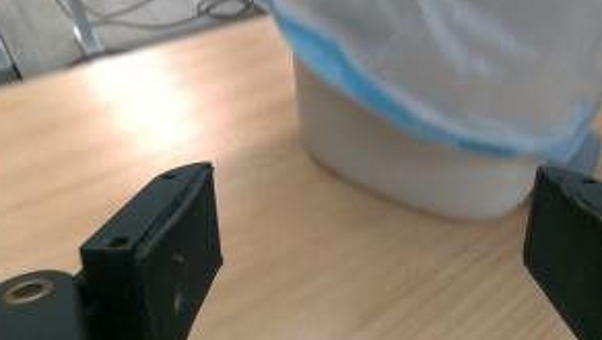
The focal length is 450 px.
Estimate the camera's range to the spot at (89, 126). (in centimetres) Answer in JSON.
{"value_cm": 37.5}

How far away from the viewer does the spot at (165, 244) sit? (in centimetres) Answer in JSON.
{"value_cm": 8.1}

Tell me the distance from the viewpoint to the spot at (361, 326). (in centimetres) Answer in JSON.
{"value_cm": 23.3}

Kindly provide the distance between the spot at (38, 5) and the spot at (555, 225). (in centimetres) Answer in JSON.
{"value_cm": 249.1}

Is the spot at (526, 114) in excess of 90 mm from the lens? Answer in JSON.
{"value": true}

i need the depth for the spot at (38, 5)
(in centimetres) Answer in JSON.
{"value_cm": 214.2}

